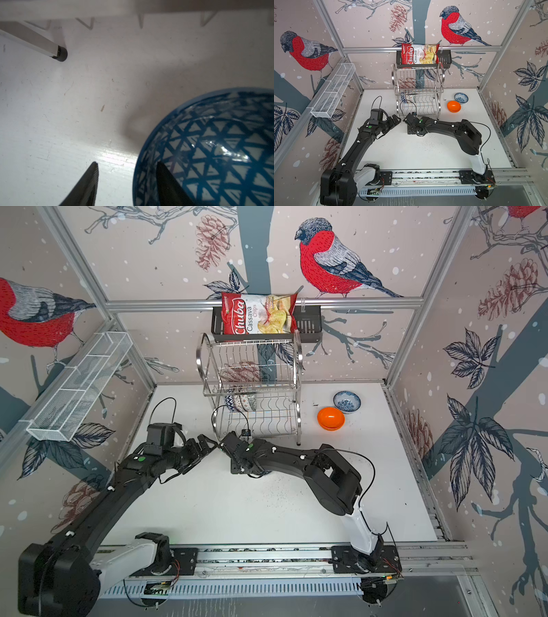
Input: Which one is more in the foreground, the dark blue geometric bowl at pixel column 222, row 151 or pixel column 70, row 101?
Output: dark blue geometric bowl at pixel column 222, row 151
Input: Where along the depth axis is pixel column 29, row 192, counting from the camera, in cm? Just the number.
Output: 14.9
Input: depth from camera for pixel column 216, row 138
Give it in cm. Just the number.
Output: 10.9
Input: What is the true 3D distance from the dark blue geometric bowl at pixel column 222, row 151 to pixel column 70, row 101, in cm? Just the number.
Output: 16.2
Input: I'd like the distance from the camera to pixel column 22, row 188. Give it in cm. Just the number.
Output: 14.9
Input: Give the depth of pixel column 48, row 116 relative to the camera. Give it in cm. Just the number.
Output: 13.8
